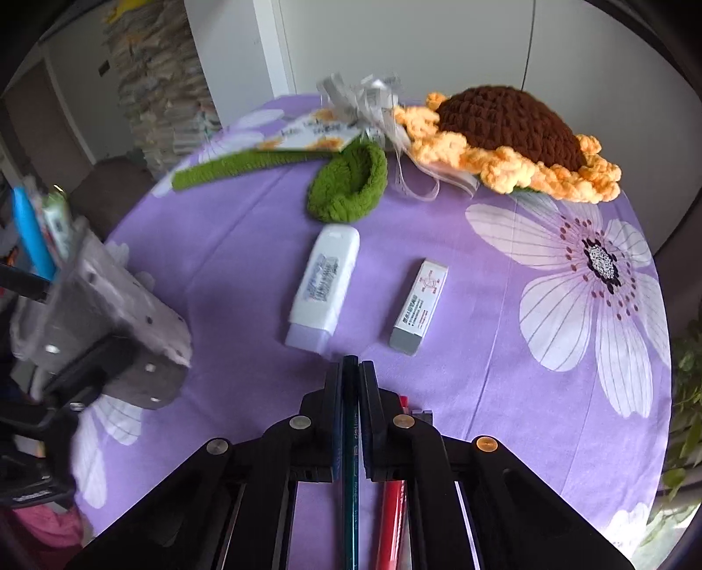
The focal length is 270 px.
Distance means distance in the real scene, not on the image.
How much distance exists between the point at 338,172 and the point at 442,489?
21.3cm

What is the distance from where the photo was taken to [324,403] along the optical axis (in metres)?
0.09

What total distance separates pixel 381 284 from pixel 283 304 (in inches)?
2.33

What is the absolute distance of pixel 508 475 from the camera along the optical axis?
0.169 feet

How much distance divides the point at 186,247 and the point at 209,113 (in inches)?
34.79

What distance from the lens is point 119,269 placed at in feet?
0.32

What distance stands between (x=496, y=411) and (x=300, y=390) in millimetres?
102

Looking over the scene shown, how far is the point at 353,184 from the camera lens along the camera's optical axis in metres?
0.18

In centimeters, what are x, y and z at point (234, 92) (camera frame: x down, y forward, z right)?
(-54.8, 51.1, -30.1)

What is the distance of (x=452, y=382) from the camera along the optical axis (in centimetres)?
12.7

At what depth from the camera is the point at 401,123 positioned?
0.582 feet

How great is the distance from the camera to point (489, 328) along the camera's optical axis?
0.14 meters

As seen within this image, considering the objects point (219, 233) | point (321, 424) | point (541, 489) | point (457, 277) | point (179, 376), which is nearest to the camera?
point (541, 489)

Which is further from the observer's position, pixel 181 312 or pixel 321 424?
pixel 181 312

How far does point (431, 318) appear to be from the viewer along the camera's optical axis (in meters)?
0.15

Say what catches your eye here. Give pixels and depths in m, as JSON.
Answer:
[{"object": "crocheted sunflower", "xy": [504, 131], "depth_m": 0.135}, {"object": "white correction tape", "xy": [322, 285], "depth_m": 0.142}, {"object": "green stem", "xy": [228, 169], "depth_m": 0.221}, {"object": "grey-white eraser", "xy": [418, 307], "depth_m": 0.139}, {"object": "ribbon", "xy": [373, 101], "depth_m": 0.170}, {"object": "dark green pencil", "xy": [349, 460], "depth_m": 0.105}]

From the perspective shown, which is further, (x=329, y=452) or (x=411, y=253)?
(x=411, y=253)

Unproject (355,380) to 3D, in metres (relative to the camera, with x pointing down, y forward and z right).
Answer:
(0.035, 0.113, 0.003)
